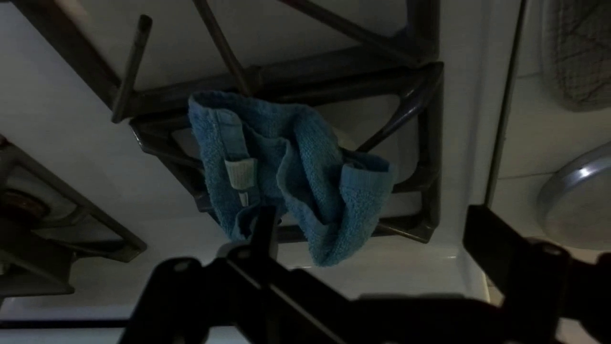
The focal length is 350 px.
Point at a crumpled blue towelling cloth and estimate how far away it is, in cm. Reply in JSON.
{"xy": [315, 182], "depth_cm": 25.3}
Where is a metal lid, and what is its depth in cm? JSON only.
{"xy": [580, 206], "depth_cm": 33.7}
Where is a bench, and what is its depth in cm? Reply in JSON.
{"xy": [530, 138], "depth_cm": 28.9}
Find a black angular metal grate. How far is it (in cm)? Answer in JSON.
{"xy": [352, 84], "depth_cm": 25.6}
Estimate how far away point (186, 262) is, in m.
0.108
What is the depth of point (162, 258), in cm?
55.5
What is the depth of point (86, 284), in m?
0.547
